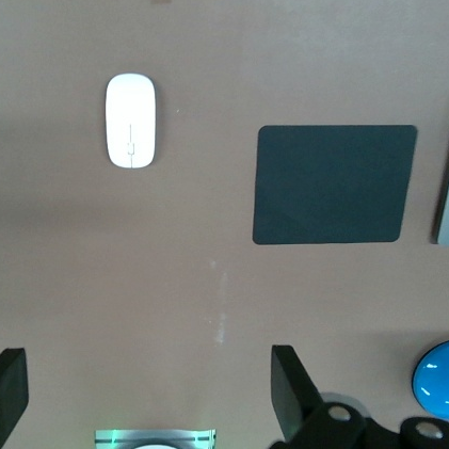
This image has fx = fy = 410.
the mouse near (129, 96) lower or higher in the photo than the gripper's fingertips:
higher
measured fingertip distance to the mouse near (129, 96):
369 mm
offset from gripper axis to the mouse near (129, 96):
left 46 mm and up 152 mm
